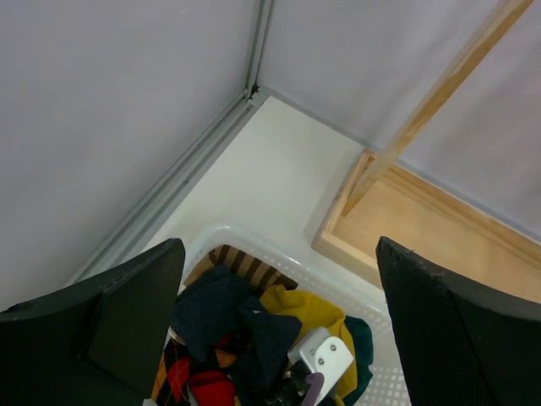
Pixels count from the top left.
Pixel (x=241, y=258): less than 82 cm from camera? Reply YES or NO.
YES
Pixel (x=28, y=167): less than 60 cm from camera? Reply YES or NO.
YES
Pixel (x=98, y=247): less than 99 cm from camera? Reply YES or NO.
YES
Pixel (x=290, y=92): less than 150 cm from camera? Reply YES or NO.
YES
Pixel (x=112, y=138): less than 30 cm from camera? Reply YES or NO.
NO
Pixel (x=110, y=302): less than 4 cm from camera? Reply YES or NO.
NO
